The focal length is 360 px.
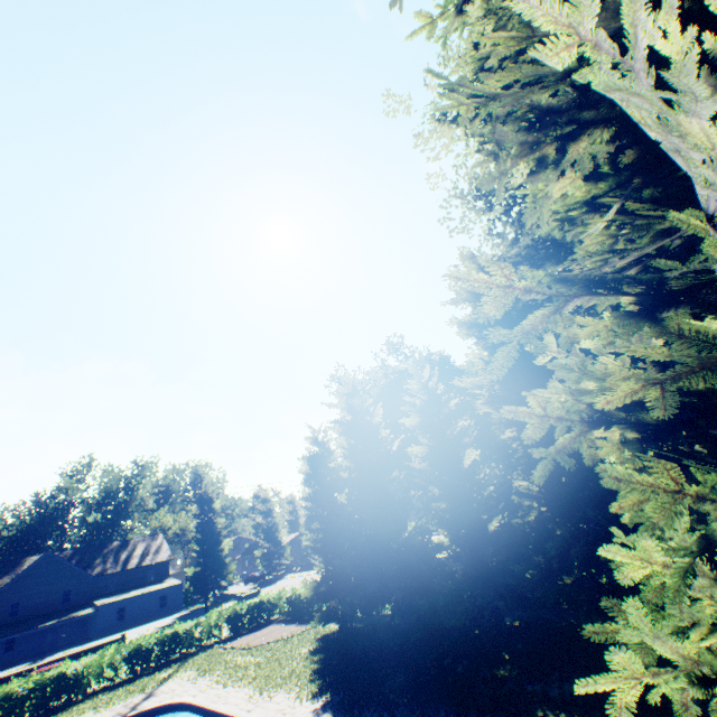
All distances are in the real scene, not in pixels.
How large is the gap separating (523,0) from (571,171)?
529cm

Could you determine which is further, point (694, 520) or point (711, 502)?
point (694, 520)

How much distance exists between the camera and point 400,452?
3853 cm

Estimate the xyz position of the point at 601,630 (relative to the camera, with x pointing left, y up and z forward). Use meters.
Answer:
(-3.38, -3.78, 4.99)

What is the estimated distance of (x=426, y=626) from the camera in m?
17.4

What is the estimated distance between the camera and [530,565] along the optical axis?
14070 millimetres

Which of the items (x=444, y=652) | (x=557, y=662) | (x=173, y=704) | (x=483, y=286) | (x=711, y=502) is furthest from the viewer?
(x=173, y=704)

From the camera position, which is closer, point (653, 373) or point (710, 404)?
point (710, 404)

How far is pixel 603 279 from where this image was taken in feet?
13.1

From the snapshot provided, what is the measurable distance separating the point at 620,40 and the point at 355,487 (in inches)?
791

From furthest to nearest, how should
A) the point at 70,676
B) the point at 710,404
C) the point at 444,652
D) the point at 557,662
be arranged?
the point at 70,676 → the point at 444,652 → the point at 557,662 → the point at 710,404

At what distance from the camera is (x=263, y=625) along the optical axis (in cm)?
2734

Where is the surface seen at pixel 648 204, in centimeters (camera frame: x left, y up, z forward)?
(-459, 244, 569)

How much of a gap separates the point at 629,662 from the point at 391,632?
1880 cm

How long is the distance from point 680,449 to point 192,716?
69.3 ft

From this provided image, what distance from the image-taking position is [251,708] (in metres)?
13.5

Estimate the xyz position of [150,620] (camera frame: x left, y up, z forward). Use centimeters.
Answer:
(2770, -3487, 4778)

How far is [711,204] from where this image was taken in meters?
3.24

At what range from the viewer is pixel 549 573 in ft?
43.3

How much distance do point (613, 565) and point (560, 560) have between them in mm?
9263

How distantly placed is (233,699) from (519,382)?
57.5 feet

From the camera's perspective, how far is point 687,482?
4.79 meters

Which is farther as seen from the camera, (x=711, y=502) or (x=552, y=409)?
(x=552, y=409)
